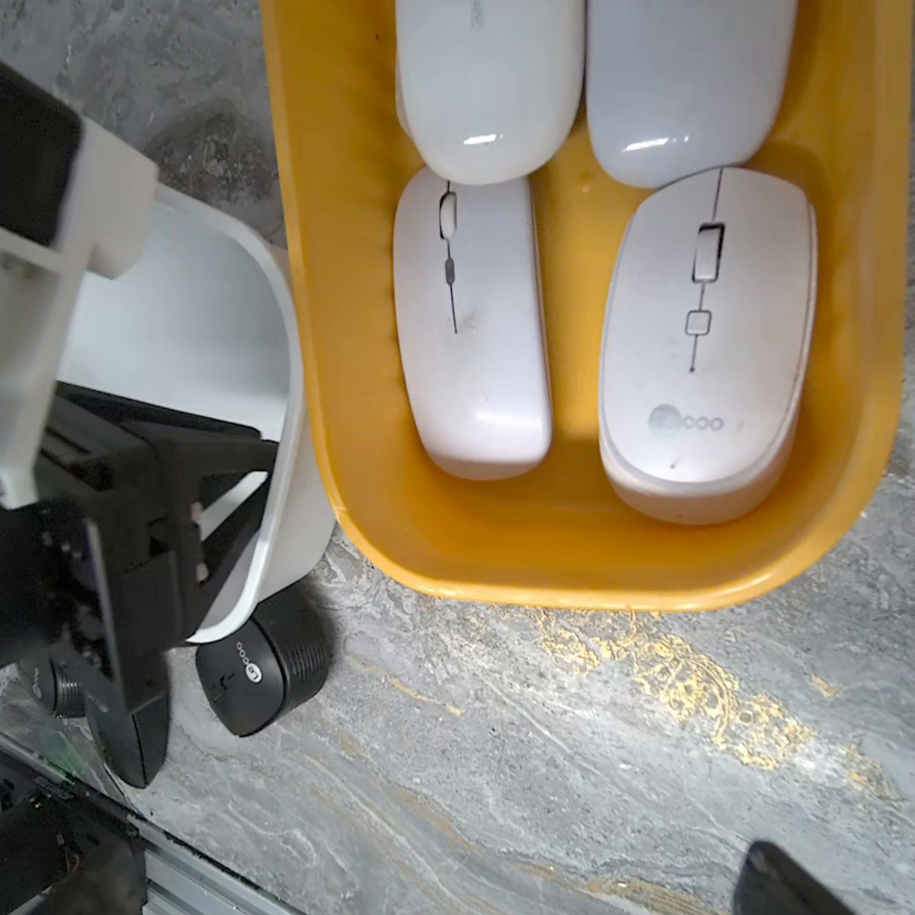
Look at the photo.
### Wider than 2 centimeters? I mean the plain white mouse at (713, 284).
yes

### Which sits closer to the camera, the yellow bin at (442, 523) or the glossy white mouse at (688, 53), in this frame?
the glossy white mouse

